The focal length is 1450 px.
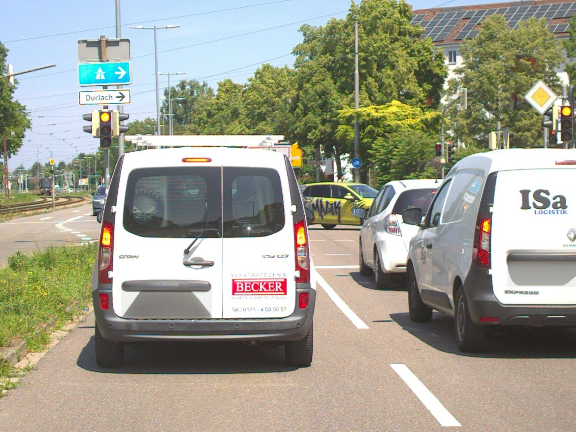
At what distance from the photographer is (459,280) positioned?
13.3 meters

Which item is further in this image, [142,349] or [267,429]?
[142,349]

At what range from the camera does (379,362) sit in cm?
1208

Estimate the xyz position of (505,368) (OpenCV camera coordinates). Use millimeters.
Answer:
(1757, 1226, 11752)

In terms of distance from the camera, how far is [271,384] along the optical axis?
1074cm

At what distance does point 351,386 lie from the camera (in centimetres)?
1064

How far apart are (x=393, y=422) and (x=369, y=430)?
0.33m

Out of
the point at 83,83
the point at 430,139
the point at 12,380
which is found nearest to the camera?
the point at 12,380

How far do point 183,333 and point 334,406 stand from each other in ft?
5.62

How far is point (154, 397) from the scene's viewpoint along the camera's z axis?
10135 millimetres

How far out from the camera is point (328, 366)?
11.7 meters

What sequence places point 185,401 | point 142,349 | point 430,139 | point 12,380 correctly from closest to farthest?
point 185,401 → point 12,380 → point 142,349 → point 430,139

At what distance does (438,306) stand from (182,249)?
475 cm

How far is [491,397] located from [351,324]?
16.8 ft

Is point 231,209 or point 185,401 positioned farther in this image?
point 231,209

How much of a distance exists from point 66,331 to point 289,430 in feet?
19.0

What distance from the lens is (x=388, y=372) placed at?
11.5m

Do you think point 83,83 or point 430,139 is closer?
point 83,83

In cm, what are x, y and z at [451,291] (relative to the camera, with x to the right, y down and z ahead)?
(153, 70, 1358)

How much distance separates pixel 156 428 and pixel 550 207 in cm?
465

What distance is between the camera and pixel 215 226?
1104 cm

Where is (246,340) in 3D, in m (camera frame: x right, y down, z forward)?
(-0.32, 0.94, 11.04)

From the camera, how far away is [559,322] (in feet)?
39.7
